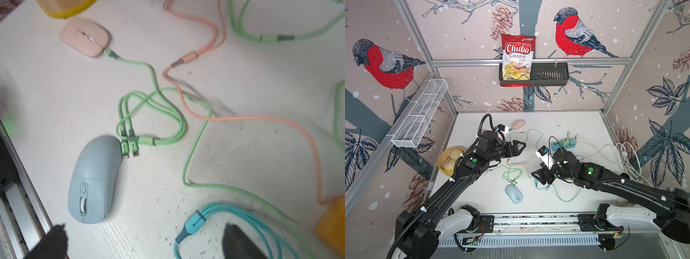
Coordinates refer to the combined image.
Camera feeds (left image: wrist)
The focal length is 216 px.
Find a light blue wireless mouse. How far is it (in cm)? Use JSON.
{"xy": [94, 180], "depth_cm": 27.2}
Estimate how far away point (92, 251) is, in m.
0.276
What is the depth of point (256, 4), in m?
0.347
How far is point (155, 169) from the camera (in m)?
0.293
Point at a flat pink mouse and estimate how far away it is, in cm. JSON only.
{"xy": [85, 37], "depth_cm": 38.8}
